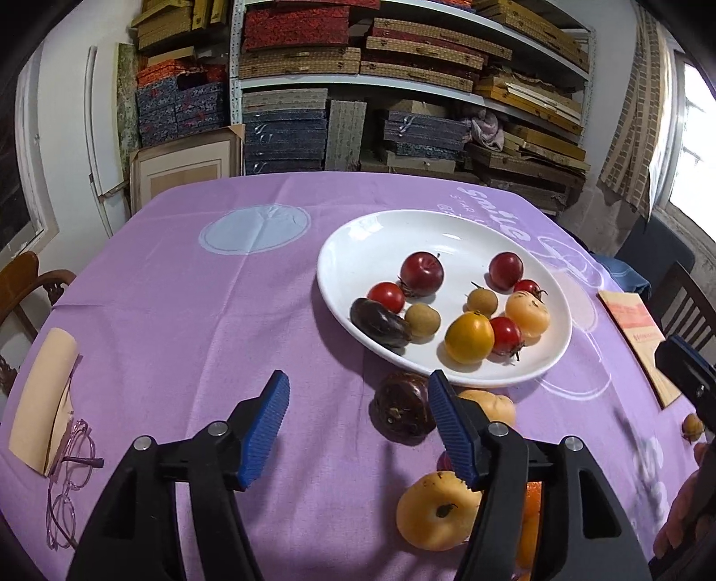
If a flash went off at the camera, which object would its light reach last, the pale yellow fruit @ (436, 510) or the dark round fruit @ (400, 407)?
a) the dark round fruit
b) the pale yellow fruit
a)

Does the pale orange ribbed fruit @ (528, 313) fall inside the left half of the frame?
a) no
b) yes
a)

Would the pale yellow fruit @ (436, 510) take up more of the picture if it were relocated to the yellow tomato @ (469, 337)'s position?
a) no
b) yes
a)

